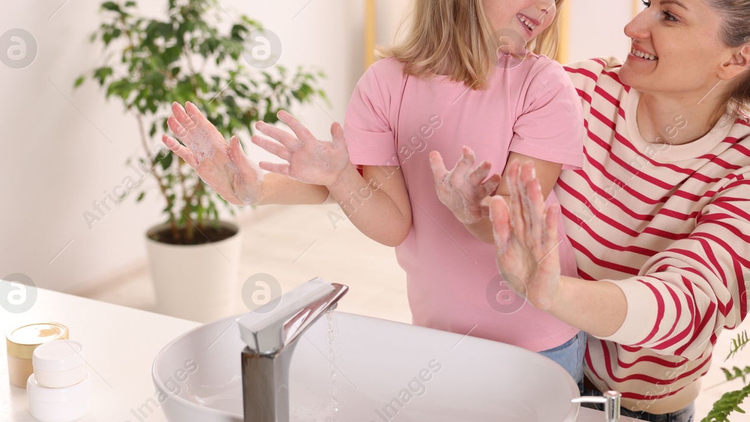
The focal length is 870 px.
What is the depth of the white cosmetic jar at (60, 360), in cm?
105.9
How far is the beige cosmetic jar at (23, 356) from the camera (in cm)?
114.1
